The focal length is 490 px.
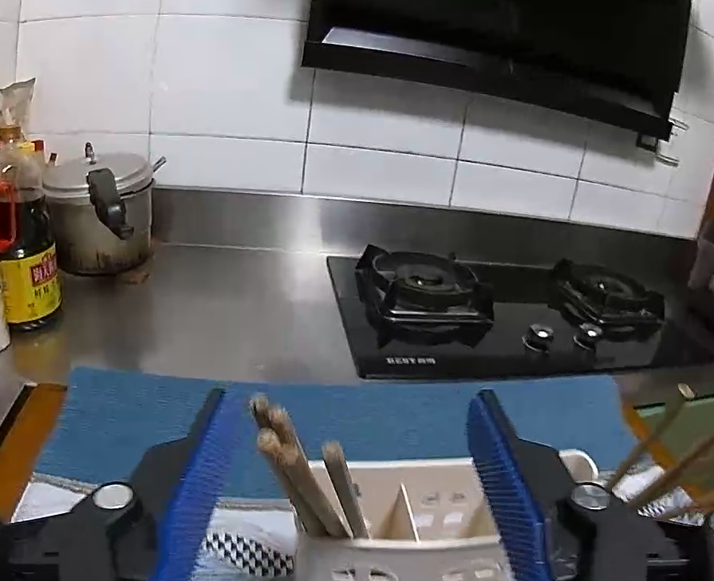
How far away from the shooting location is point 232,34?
0.85 meters

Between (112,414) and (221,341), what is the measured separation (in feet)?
0.77

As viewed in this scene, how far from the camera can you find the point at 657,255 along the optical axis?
1.20m

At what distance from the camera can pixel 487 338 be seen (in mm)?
788

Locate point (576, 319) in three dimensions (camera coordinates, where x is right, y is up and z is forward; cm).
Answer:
(42.8, -5.9, 89.4)

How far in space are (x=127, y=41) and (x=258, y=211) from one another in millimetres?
457

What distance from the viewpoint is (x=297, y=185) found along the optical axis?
39.53 inches

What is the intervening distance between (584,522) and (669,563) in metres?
0.02

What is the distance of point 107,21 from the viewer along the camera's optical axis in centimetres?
78.6

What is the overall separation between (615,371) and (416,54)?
2.259 ft

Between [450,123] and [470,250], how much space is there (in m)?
0.29

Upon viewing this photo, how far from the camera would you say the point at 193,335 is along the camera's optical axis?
0.68m

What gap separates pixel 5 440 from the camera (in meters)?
0.41

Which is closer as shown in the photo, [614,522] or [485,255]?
[614,522]

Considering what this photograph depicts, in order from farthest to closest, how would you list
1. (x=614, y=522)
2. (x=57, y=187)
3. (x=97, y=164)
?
(x=97, y=164) → (x=57, y=187) → (x=614, y=522)

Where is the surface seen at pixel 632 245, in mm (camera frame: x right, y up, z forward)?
(738, 116, 1170)

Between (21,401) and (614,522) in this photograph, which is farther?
(21,401)

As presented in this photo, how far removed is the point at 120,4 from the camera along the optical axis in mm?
777

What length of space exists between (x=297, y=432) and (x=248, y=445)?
0.175 ft

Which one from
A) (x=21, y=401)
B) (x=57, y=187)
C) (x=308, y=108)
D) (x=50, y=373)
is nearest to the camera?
(x=21, y=401)

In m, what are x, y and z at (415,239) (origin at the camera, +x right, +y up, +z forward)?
(0.128, 0.111, 1.069)

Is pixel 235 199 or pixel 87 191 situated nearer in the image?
pixel 87 191

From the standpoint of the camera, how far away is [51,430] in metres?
0.44
